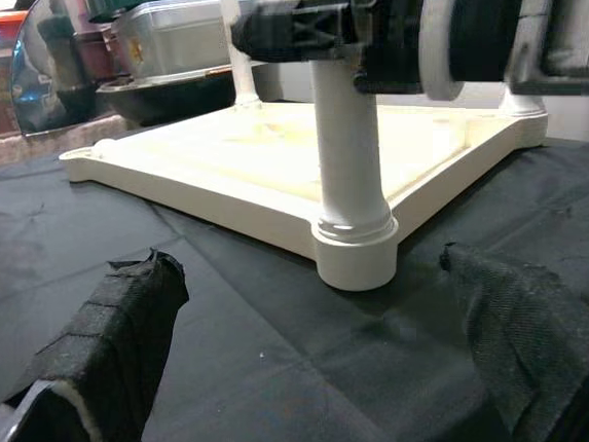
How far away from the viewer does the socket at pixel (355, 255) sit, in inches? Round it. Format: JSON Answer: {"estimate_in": 8}
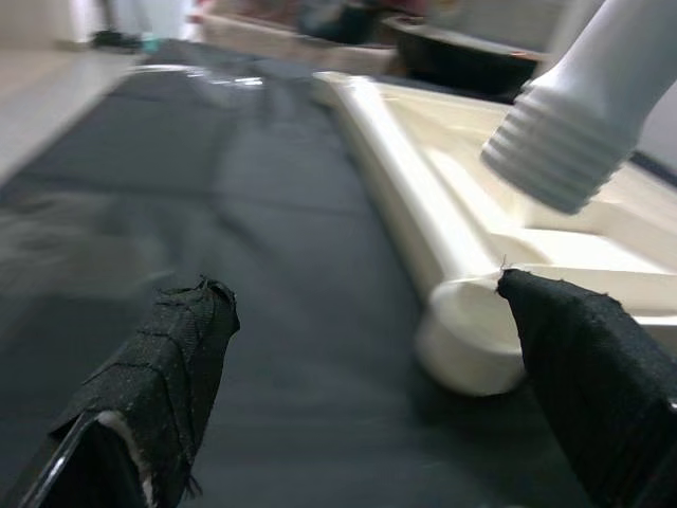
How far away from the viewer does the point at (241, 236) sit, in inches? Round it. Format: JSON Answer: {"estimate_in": 11}
